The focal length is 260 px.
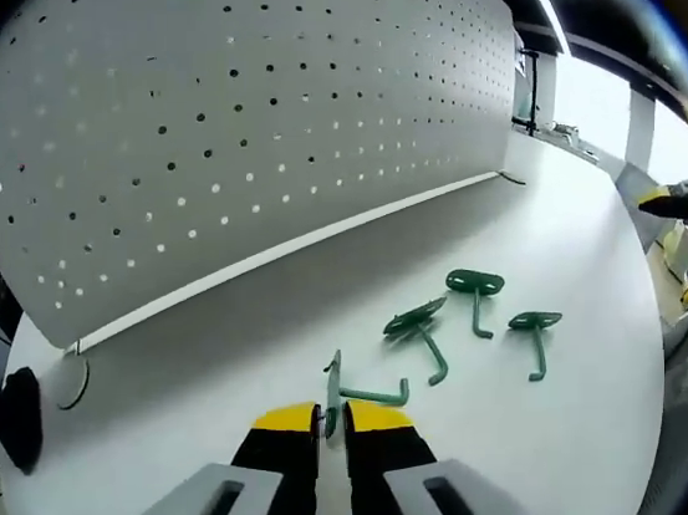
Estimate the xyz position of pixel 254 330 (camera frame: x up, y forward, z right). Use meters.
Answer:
(-0.047, 0.159, -0.058)

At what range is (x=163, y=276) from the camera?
162 mm

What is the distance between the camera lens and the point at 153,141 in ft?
0.390

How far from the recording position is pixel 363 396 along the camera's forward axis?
0.397 ft

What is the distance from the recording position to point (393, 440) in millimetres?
65

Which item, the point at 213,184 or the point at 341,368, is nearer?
the point at 341,368

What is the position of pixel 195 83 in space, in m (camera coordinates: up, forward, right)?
(0.110, 0.117, -0.088)

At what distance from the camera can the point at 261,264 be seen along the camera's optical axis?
21.4 centimetres

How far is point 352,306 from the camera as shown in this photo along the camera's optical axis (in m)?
0.175

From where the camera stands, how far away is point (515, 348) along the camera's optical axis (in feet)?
0.454

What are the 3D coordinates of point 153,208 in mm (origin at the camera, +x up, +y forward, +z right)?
(35, 138, -123)

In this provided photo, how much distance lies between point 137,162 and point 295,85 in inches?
4.68

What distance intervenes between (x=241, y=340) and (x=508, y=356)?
0.561 feet

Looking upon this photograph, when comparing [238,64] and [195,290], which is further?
[195,290]

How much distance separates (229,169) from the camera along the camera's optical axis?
0.530 feet

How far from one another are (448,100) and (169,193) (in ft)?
0.997

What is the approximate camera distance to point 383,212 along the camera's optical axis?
0.279 meters

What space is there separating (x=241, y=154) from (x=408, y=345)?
16.5 centimetres

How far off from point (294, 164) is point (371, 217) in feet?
0.350

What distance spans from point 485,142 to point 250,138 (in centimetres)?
37.2

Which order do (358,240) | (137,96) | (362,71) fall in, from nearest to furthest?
(137,96), (362,71), (358,240)

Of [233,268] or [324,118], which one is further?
[233,268]

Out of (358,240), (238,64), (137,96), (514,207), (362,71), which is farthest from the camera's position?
(514,207)
